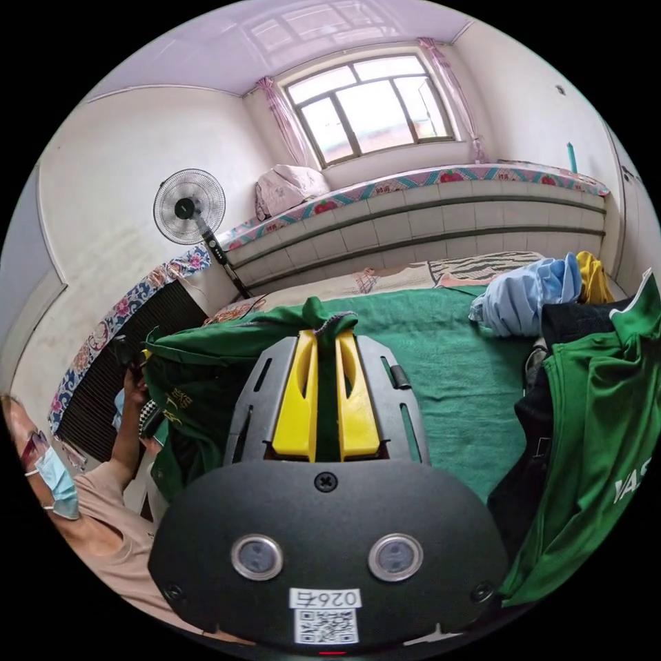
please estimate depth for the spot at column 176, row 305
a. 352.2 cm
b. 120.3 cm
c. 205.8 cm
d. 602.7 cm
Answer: b
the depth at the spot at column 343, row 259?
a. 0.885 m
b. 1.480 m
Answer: b
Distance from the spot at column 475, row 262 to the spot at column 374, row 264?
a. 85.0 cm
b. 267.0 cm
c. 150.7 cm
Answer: a
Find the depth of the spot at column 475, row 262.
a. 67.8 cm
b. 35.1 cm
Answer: a
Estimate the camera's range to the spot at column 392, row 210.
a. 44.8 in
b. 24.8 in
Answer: a
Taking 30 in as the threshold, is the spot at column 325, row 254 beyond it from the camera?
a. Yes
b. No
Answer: a
